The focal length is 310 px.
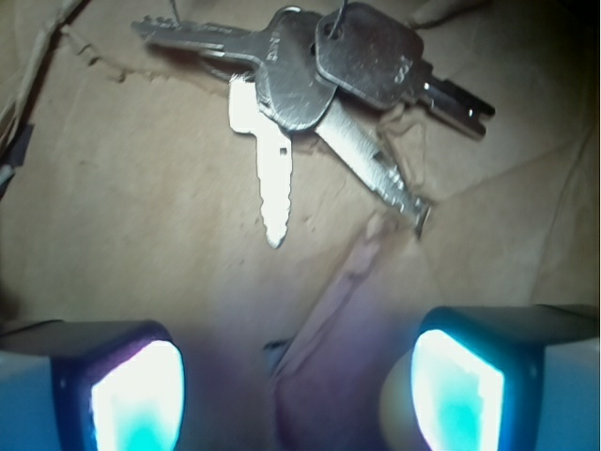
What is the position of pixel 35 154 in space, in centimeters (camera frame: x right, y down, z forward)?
(-8.2, -2.5, 9.5)

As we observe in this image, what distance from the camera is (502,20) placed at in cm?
8.9

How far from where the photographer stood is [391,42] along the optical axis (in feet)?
0.28

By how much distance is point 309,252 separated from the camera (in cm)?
9.2

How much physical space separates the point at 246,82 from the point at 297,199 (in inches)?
1.56

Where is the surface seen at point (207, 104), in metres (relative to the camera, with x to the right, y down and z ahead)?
(-0.024, -0.039, 0.096)

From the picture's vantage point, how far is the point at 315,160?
3.64 inches

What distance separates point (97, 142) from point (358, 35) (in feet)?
0.28

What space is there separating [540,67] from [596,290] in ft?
0.23

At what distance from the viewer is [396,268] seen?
0.285ft

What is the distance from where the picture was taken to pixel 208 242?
94mm

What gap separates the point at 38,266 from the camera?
0.310 ft

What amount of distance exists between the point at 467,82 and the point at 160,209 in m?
0.10

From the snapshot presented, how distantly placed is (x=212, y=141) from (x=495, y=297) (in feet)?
0.31

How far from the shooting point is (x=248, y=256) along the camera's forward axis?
93 mm

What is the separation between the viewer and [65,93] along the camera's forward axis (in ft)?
0.31

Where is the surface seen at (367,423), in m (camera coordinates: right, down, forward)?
(0.023, 0.053, 0.082)

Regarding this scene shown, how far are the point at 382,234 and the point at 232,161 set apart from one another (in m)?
0.05
